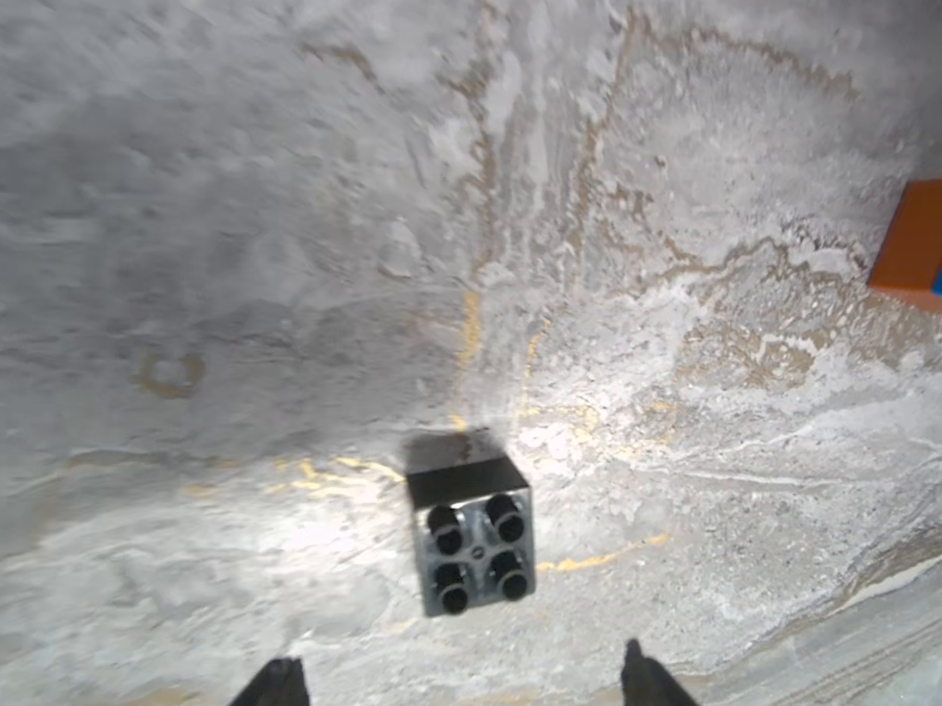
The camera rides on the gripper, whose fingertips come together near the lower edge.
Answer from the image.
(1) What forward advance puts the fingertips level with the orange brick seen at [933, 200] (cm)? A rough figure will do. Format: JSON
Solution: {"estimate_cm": 9}
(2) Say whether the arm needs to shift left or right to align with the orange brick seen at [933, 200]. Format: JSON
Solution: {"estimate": "right"}
